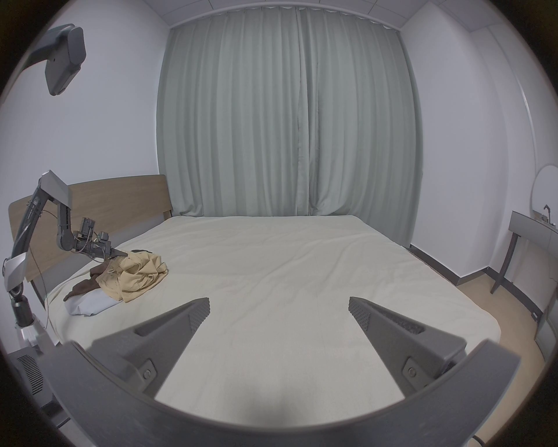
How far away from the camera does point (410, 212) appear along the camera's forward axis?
1341 mm

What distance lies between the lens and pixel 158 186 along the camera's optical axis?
124.6cm

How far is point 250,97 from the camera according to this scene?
112.9 cm

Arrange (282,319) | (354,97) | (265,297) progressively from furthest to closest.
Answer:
(354,97), (265,297), (282,319)

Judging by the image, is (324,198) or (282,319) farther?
(324,198)

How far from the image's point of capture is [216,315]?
388 mm

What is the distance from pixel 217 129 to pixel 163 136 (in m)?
0.60

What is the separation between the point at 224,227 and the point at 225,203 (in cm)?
40.2

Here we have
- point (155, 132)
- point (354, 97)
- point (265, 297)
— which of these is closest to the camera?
point (265, 297)

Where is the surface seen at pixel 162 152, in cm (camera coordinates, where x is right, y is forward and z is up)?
(-121.2, 123.5, 74.2)

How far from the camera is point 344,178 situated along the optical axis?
4.298 ft

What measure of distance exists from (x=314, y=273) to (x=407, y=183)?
1513mm

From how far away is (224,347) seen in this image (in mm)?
293

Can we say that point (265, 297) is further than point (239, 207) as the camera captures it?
No

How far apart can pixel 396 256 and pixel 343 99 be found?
1384 mm

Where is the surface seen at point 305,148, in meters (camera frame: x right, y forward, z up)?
(0.239, 1.240, 0.667)

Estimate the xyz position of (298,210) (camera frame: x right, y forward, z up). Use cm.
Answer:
(19.3, 146.6, 13.3)

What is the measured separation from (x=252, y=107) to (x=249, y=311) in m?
1.54

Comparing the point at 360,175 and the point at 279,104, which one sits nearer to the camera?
the point at 279,104

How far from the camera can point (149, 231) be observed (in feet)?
3.42

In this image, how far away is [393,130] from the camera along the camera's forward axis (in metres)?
1.12

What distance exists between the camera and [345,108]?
1113 mm

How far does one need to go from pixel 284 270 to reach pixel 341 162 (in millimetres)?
1150
